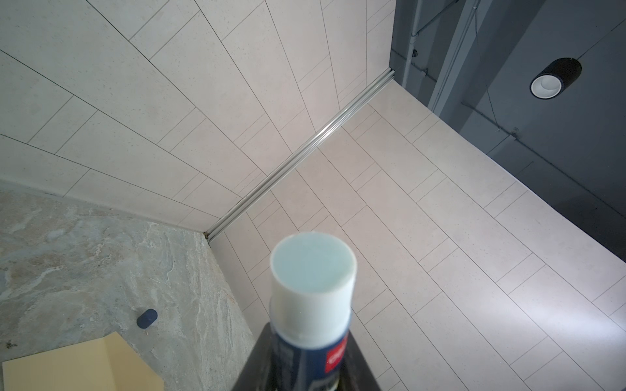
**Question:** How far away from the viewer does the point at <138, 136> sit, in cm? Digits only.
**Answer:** 49.9

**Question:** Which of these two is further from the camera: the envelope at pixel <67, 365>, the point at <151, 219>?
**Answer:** point at <151, 219>

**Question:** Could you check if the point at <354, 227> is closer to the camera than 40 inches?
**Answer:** yep

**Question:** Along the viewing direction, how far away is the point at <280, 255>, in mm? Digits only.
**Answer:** 63

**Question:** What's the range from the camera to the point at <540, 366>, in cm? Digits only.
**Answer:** 54.6

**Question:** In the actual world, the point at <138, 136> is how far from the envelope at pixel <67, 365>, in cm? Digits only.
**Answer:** 41.2

